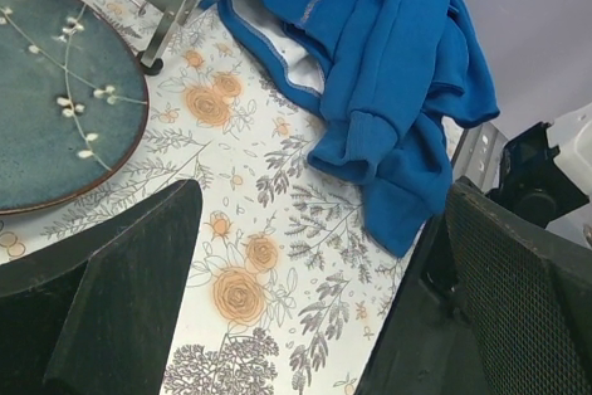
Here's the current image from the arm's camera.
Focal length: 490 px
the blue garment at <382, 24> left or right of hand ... right
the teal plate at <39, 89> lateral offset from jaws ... 19.5cm to the left
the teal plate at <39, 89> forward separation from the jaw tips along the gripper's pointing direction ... 15.4cm
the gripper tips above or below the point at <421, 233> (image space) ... above
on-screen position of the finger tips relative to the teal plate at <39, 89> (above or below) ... below
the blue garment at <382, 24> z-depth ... 55.4cm
